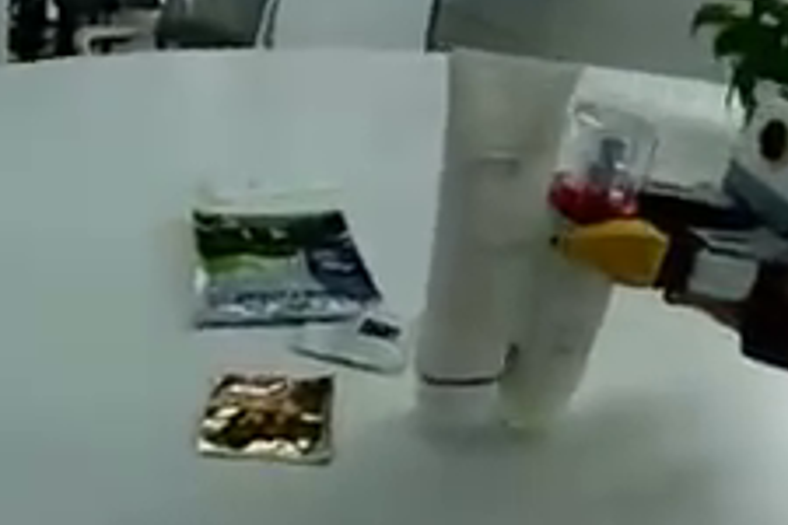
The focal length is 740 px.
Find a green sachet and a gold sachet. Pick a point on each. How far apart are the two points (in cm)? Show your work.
Green sachet: at (271, 264), depth ≈ 48.1 cm
Gold sachet: at (264, 418), depth ≈ 35.6 cm
Gap across the image ≈ 9.3 cm
Depth gap = 48.1 − 35.6 = 12.5 cm
Straight-line distance = √(gap across the image² + depth gap²) = √(9.3² + 12.5²) = 15.6 cm
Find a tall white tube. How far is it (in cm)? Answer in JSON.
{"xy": [481, 239], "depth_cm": 31.5}
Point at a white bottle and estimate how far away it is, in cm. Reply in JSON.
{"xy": [562, 302], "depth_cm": 34.1}
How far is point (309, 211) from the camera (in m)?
0.57
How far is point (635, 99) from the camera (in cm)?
123.8
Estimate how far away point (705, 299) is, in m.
0.35
